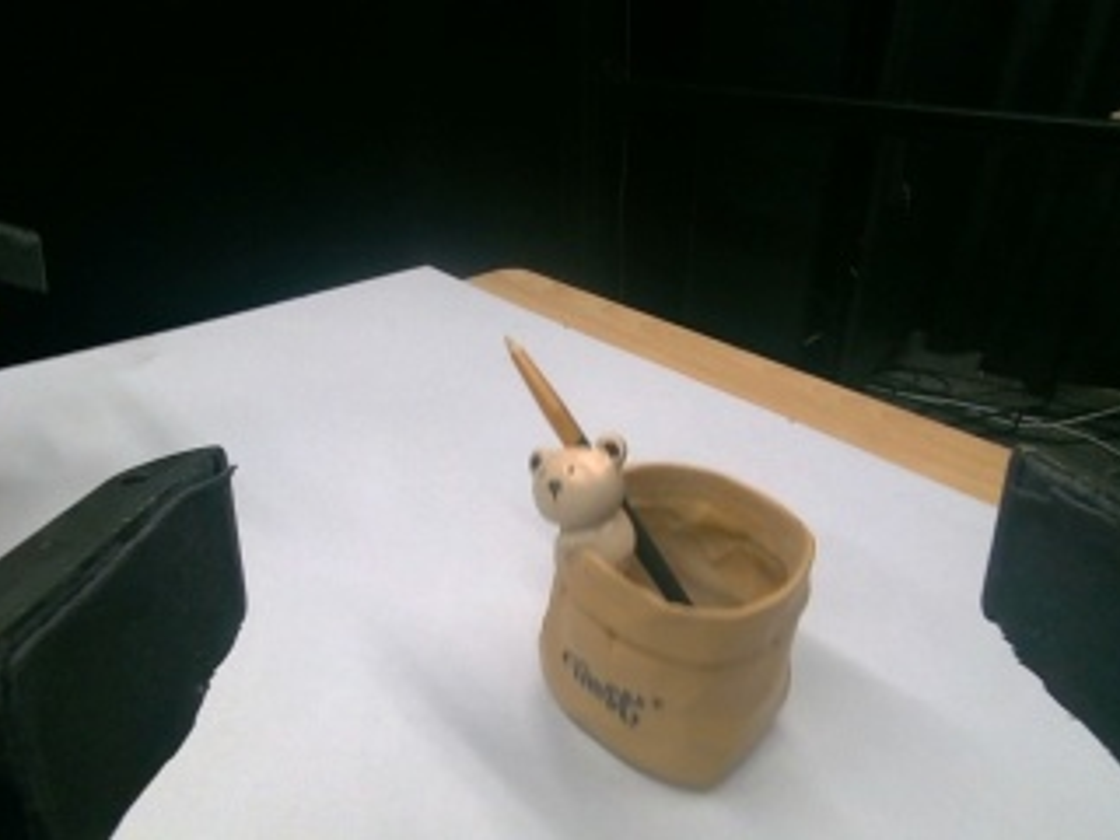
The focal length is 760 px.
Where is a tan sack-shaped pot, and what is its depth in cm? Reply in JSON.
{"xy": [670, 673], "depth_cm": 21.7}
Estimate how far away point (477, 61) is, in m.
1.352
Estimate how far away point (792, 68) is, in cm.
139.9
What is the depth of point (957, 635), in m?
0.301
